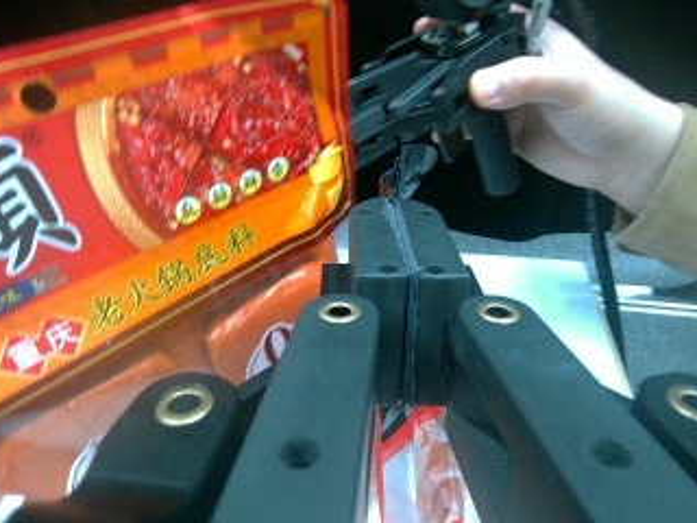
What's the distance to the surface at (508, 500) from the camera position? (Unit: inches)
2.4 in
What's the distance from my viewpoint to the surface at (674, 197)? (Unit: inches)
10.2 in
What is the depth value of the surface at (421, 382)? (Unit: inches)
3.7 in
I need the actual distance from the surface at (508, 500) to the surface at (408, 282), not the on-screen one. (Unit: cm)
4.1 cm
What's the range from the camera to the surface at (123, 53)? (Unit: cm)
12.7 cm
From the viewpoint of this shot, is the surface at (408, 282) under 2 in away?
No
